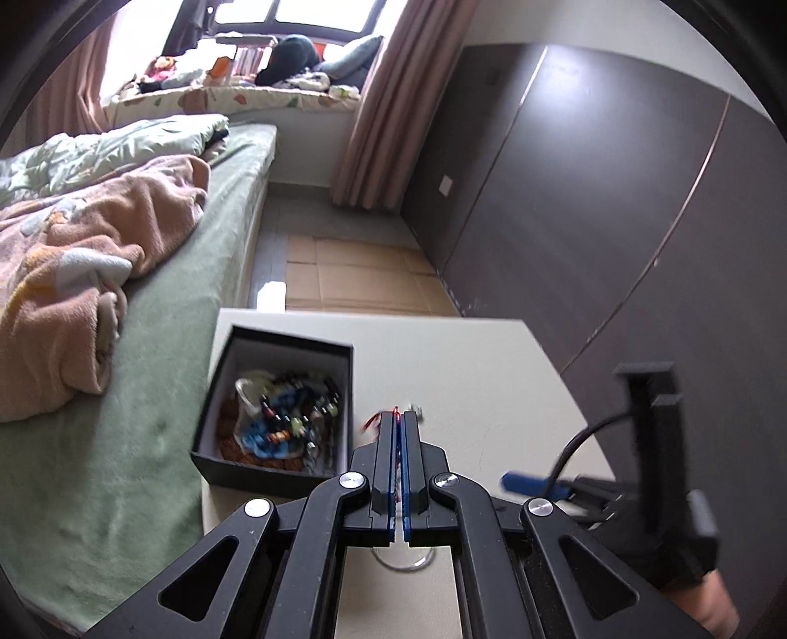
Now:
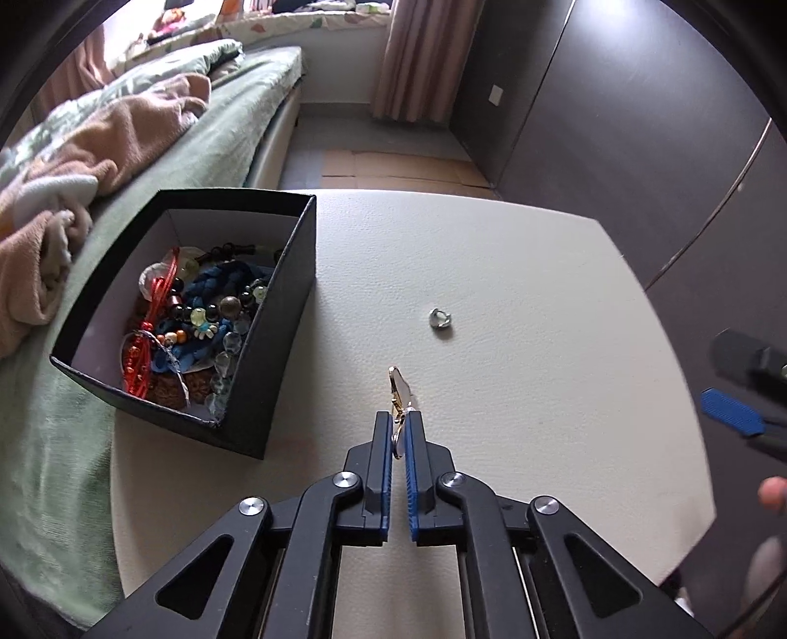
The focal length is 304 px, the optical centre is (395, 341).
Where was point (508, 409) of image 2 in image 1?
[460, 461]
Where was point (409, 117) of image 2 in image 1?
[365, 203]
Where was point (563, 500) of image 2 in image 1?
hidden
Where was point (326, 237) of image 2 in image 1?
hidden
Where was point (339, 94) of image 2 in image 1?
[303, 176]
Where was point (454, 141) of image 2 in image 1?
[405, 227]
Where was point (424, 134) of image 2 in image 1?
[378, 221]
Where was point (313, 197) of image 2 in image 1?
[351, 347]
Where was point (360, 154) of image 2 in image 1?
[321, 241]
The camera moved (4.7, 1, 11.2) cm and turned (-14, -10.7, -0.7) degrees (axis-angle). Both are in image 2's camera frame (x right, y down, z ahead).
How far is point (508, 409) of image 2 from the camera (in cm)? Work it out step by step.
Same point in image 1: (460, 461)
Lens distortion: too large to triangulate
Depth by eye ≈ 15.7 cm
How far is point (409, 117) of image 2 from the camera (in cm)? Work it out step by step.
Same point in image 1: (365, 203)
Lens distortion: too large to triangulate
Depth by eye ≈ 122.5 cm
